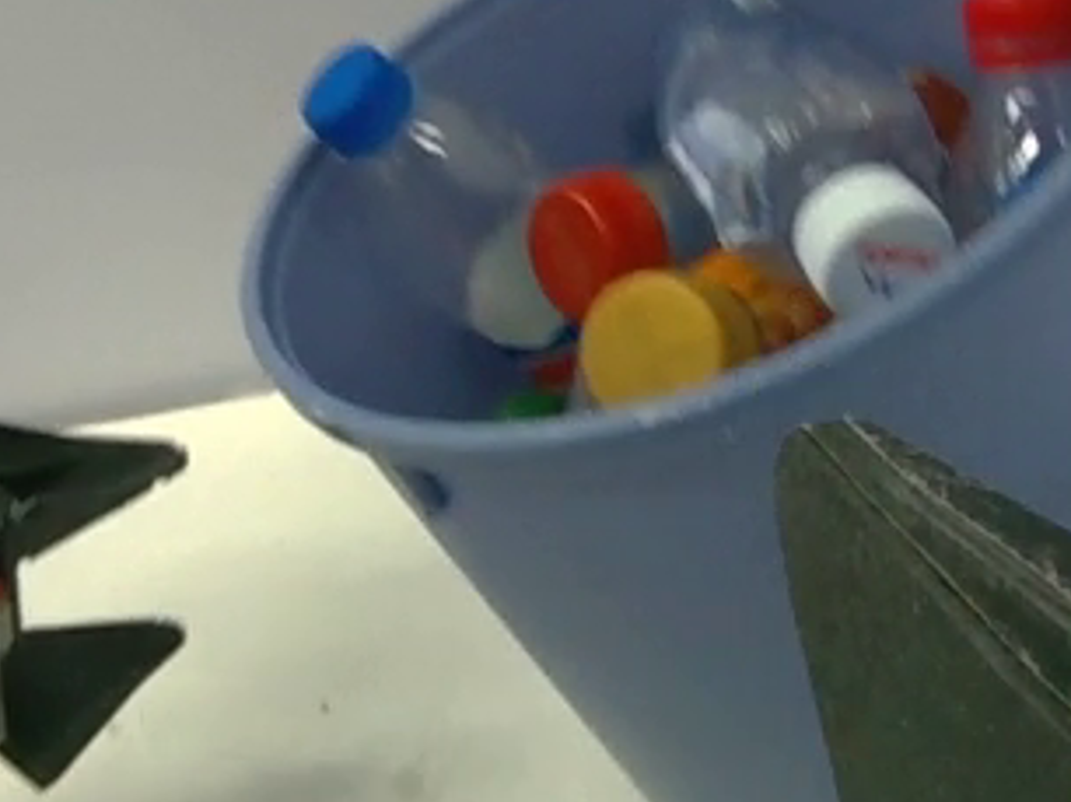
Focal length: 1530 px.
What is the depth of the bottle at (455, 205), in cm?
46.8
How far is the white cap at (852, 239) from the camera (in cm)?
33.3
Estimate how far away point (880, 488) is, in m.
0.122
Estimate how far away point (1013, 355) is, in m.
0.307
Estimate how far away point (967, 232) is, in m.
0.375
